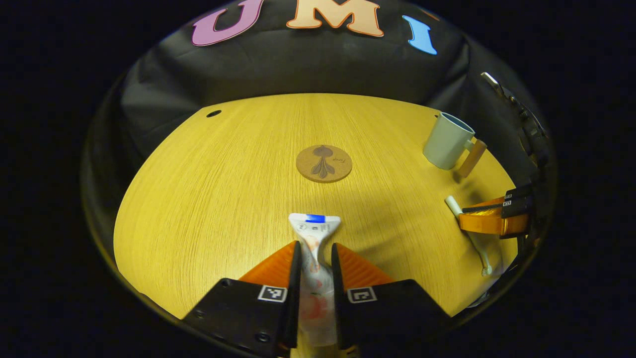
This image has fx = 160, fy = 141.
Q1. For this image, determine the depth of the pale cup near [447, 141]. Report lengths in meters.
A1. roughly 0.197 m

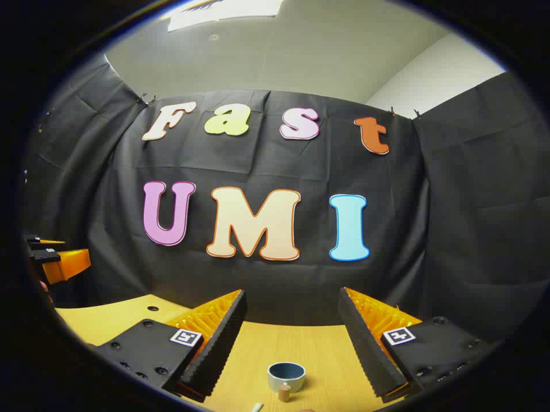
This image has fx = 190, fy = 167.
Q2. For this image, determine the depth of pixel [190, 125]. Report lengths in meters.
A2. roughly 0.789 m

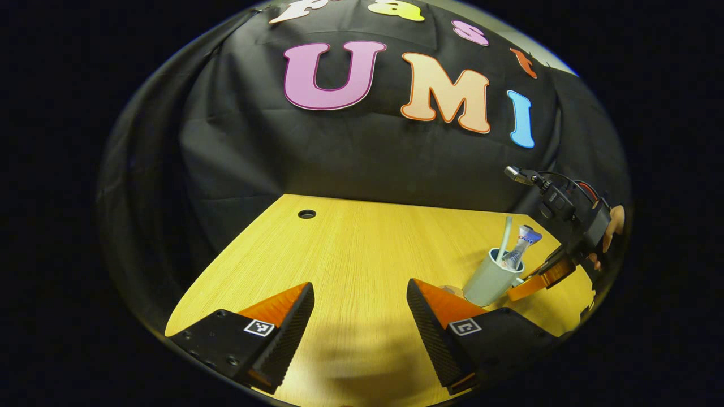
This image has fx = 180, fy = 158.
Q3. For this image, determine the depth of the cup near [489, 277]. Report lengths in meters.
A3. roughly 0.209 m

